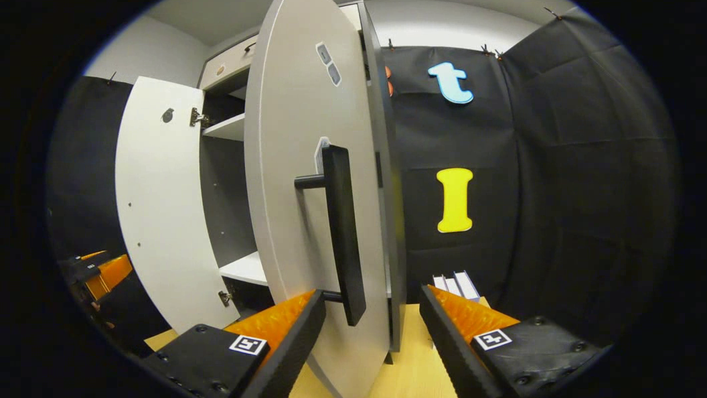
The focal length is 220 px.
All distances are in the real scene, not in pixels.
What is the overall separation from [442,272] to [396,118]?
829 mm

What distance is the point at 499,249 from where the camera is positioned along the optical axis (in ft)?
2.69

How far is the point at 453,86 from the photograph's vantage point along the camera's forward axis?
2.564ft

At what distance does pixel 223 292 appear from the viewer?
0.50 meters

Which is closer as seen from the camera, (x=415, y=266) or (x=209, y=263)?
(x=209, y=263)

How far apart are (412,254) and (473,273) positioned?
1.098 feet

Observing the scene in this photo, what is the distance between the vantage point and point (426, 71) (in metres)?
0.80

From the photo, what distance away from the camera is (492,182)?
2.622 ft

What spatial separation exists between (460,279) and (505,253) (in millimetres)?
547

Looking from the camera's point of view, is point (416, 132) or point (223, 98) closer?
point (223, 98)

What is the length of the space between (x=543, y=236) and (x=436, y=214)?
1.712ft

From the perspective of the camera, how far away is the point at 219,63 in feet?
1.37

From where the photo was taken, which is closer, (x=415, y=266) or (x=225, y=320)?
(x=225, y=320)

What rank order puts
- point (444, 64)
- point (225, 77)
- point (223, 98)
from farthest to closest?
point (444, 64), point (223, 98), point (225, 77)

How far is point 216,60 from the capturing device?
1.378ft

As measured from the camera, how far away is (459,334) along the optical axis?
72mm

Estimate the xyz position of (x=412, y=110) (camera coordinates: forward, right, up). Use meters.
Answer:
(0.840, 0.257, 0.439)

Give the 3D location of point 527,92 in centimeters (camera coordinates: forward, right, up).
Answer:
(60.0, 77.6, 54.7)

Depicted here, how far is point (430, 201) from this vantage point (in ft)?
2.85

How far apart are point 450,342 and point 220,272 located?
2.072ft

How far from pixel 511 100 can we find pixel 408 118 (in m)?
0.56

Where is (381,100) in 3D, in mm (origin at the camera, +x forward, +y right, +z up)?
(306, 43, 177)

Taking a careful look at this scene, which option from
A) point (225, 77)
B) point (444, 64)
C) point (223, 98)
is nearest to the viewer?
point (225, 77)
